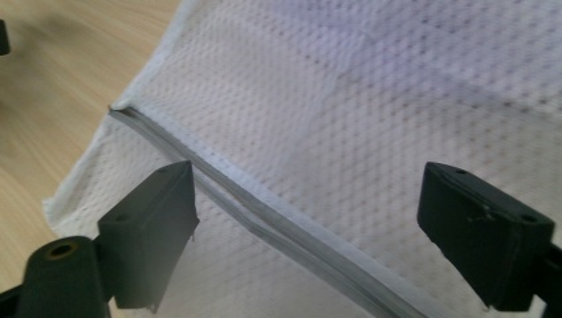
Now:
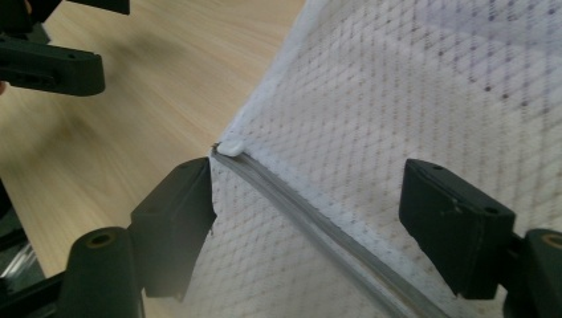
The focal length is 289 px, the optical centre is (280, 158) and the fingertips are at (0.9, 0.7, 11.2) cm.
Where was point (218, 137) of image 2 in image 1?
[115, 100]
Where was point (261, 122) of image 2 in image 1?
[152, 87]
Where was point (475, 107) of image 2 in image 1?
[309, 75]
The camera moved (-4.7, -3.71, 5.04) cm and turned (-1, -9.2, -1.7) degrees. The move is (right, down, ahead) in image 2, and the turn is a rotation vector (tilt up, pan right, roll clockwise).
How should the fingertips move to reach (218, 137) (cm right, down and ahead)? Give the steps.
Same point in image 1: (115, 100)
Lens distortion: small
Without the rotation = (115, 100) rotated by (1, 9.2, 1.7) degrees = (173, 95)
Parallax in x = 173 - 218 = -45 px
Pixels from centre = 173 - 280 = -107 px
Depth = (focal length * move right - pixels from centre * move ahead) / parallax = (289 * (-4.7) - (-107) * 5.04) / (-45) = (-1358.3 - (-539.28)) / (-45) = -819.02 / (-45) = 18.2 cm
Right of the camera = (x - centre x) * depth / focal length = (218 - 280) * 18.2 / 289 = -3.9 cm
Down from the camera = (y - centre y) * depth / focal length = (137 - 158) * 18.2 / 289 = -1.3 cm
Offset = (right, down, depth) - fingertips = (-3.9, -1.3, 18.2) - (0.9, 0.7, 11.2) = (-4.8, -2.0, 7.0) cm
If I closed now, would that point be between the fingertips? no
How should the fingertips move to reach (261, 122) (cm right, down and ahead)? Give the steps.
Same point in image 1: (152, 87)
Lens distortion: small
Without the rotation = (152, 87) rotated by (1, 9.2, 1.7) degrees = (206, 83)
Parallax in x = 206 - 261 = -55 px
Pixels from centre = 206 - 280 = -74 px
Depth = (focal length * move right - pixels from centre * move ahead) / parallax = (289 * (-4.7) - (-74) * 5.04) / (-55) = (-1358.3 - (-372.96)) / (-55) = -985.34 / (-55) = 17.9 cm
Right of the camera = (x - centre x) * depth / focal length = (261 - 280) * 17.9 / 289 = -1.2 cm
Down from the camera = (y - centre y) * depth / focal length = (122 - 158) * 17.9 / 289 = -2.2 cm
Offset = (right, down, depth) - fingertips = (-1.2, -2.2, 17.9) - (0.9, 0.7, 11.2) = (-2.1, -2.9, 6.7) cm
If I closed now, would that point be between the fingertips? no
